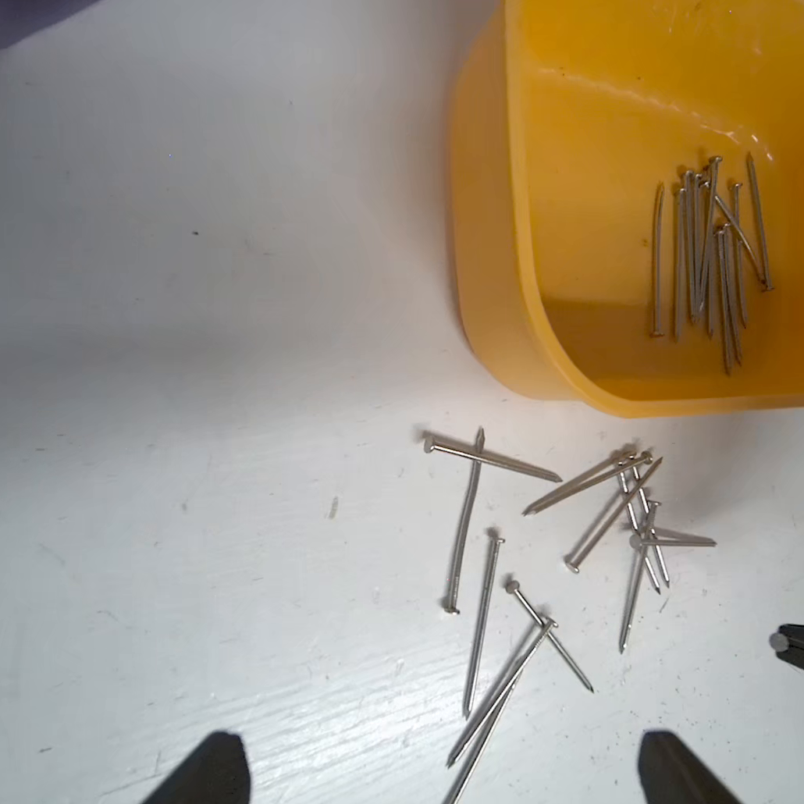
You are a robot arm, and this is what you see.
Question: Please report the distance between the fingertips and the nail at (433, 445). No need to be exact.
Answer: 13 centimeters

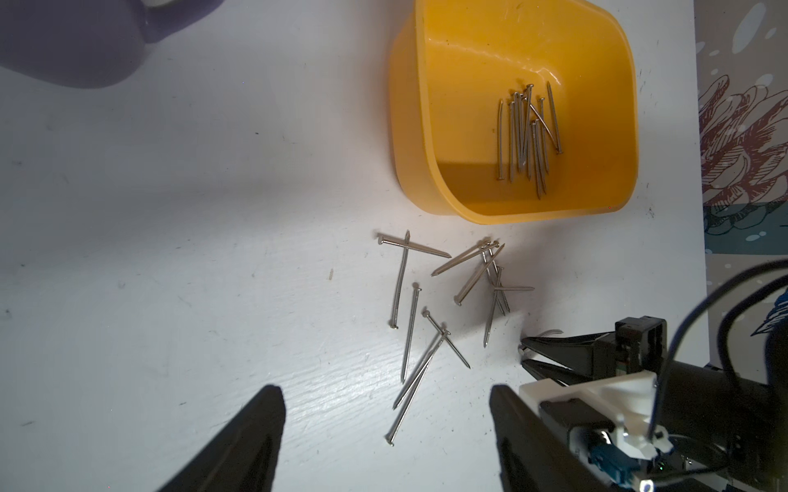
Question: Please report the distance between the fingertips and the nail at (384, 240). No need to be exact.
Answer: 13 centimeters

